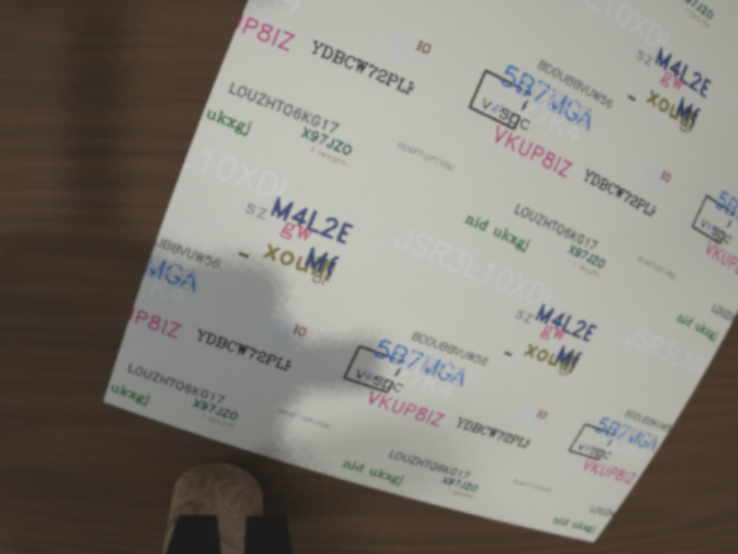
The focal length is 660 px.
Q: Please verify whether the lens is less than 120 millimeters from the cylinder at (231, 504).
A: No
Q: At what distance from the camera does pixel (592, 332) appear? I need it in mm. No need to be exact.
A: I'd estimate 228 millimeters.
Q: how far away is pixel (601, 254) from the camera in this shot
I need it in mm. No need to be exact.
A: About 218 millimeters.
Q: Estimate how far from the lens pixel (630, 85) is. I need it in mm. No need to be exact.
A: Depth: 200 millimeters.
